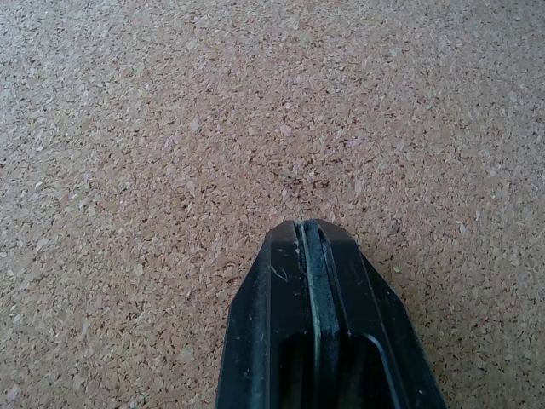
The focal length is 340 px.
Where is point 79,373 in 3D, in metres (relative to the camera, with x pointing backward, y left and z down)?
(-0.092, 0.053, 0.047)

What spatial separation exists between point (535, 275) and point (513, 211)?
21mm

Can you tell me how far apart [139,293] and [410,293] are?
0.08m

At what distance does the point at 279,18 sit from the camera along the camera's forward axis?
0.459ft

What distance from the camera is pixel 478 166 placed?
0.379 ft

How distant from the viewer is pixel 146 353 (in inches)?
3.69

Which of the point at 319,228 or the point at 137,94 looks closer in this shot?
the point at 319,228

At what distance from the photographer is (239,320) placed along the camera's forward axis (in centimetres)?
6.4

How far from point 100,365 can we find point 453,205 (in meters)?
0.12

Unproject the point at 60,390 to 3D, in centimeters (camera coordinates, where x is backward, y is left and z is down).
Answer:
(-9.0, 5.8, 5.1)

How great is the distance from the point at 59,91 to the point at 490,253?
6.41 inches

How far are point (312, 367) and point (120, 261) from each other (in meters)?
0.07

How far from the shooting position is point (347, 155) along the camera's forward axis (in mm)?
117

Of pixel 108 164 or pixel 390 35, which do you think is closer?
pixel 108 164

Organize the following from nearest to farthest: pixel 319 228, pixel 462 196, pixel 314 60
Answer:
pixel 319 228, pixel 462 196, pixel 314 60

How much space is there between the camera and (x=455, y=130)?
120mm

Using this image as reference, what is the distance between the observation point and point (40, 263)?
0.10 m

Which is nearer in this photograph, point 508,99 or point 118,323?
point 118,323

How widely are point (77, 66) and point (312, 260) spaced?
123 millimetres

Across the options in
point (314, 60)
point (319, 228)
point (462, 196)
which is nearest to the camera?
point (319, 228)

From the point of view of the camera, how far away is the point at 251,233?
10.7cm

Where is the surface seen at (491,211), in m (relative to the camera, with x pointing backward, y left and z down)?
(-0.109, -0.072, 0.002)

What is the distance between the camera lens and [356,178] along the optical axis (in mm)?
114
